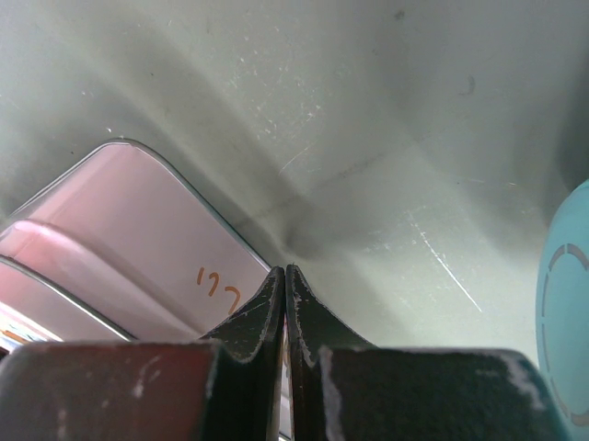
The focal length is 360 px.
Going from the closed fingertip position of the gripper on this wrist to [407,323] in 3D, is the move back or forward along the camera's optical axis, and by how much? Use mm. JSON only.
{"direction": "forward", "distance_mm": 19}

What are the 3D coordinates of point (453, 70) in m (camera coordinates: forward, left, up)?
(0.080, -0.036, 0.035)

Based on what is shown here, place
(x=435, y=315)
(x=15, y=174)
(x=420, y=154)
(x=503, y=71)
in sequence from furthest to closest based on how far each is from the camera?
(x=15, y=174), (x=435, y=315), (x=420, y=154), (x=503, y=71)

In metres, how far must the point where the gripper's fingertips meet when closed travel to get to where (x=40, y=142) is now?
0.123

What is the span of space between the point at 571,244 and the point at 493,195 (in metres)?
0.035

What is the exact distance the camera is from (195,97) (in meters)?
0.111

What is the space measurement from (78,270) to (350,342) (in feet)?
0.273

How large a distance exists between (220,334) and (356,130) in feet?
0.211

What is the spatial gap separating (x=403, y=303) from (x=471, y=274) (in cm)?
3.7

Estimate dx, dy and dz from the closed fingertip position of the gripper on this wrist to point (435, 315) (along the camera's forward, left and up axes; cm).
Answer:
(0.6, -6.5, -2.0)

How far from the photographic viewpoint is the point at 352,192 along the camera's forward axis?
118 mm

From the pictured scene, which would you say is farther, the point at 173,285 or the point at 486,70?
the point at 173,285

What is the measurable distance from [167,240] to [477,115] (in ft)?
0.339

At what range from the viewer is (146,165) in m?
0.131

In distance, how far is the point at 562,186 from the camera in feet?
0.302

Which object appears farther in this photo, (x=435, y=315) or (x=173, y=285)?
(x=435, y=315)

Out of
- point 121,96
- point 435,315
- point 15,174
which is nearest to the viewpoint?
point 121,96

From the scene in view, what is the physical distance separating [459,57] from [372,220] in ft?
0.196

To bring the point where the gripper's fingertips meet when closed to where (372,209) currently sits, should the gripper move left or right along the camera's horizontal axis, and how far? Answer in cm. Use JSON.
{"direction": "right", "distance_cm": 3.0}

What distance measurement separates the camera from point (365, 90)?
0.091 metres

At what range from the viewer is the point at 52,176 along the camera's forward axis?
176 millimetres

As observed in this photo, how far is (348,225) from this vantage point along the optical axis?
0.429 ft

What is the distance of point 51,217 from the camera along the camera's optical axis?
10.7 cm

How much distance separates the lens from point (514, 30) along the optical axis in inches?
2.80

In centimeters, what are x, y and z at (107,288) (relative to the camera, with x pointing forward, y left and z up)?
(11.1, 5.8, -2.0)

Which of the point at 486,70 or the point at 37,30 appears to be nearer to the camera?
the point at 486,70

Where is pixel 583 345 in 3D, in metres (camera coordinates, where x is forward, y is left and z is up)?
(0.062, -0.051, -0.021)
